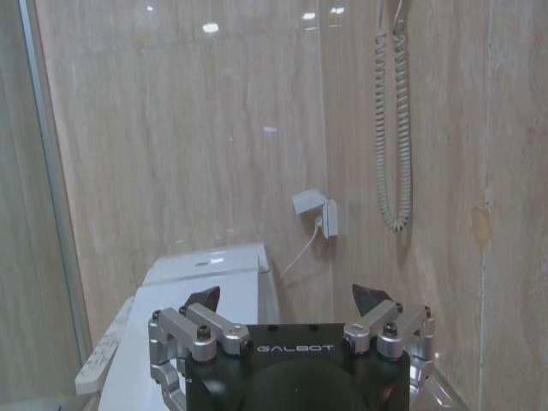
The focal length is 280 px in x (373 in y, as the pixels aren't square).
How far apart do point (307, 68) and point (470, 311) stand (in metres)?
0.900

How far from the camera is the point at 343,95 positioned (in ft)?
2.798

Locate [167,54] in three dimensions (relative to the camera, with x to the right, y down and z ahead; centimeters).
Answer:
(-42.3, -44.8, 106.6)

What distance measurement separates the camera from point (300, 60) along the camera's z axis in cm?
109.1

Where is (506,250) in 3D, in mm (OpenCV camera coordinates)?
(258, 34, 312)

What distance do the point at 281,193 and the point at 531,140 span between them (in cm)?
91.0

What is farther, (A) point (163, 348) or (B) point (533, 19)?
(B) point (533, 19)

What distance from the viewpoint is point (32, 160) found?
1.090m

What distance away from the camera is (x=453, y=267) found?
1.321 ft

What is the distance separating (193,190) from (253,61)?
0.450 metres

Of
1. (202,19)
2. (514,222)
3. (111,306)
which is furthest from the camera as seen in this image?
(111,306)

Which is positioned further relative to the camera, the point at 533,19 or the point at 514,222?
the point at 514,222

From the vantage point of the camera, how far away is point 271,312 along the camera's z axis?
93.5cm

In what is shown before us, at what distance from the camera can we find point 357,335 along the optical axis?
0.458ft

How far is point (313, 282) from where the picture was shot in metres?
1.203

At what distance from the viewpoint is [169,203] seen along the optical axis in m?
1.138

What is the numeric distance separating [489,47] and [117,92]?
1167 millimetres

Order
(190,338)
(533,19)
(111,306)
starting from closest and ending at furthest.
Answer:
(190,338) → (533,19) → (111,306)

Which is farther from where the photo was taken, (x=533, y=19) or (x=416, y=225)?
(x=416, y=225)

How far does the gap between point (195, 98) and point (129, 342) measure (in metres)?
0.692

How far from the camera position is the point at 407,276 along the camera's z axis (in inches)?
21.33

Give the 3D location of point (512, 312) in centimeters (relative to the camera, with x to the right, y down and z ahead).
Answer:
(26.3, 8.6, 31.0)

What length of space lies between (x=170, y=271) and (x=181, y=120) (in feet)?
1.495
